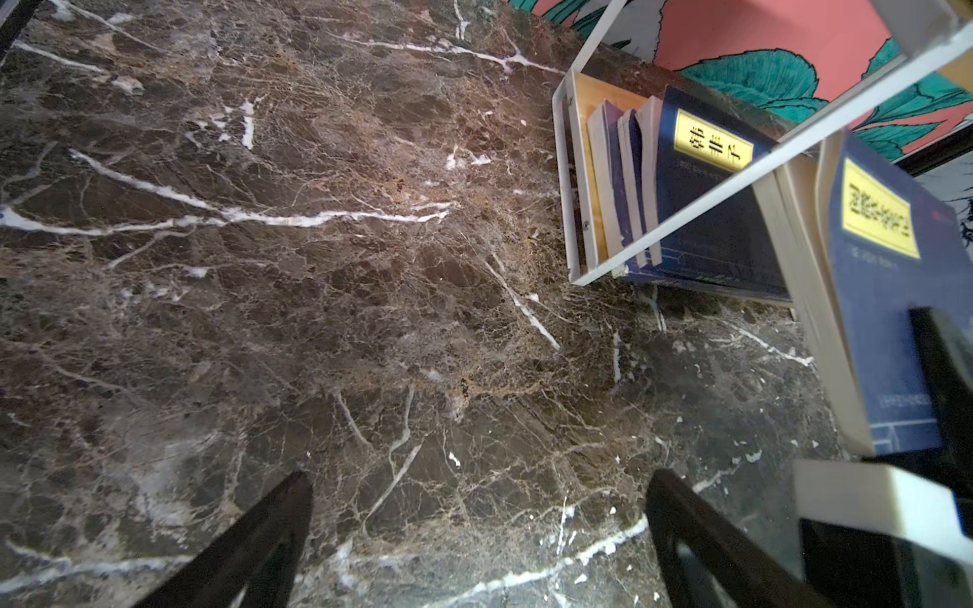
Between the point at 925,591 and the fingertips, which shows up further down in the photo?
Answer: The point at 925,591 is further down in the photo.
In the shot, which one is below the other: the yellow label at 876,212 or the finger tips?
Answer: The finger tips appear below the yellow label at 876,212 in the shot.
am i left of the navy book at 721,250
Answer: Yep.
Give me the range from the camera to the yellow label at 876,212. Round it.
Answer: 7 inches.
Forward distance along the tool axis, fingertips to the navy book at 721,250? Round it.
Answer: About 7 inches.
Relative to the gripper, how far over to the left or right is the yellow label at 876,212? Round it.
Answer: Estimate: 9 inches to the right.
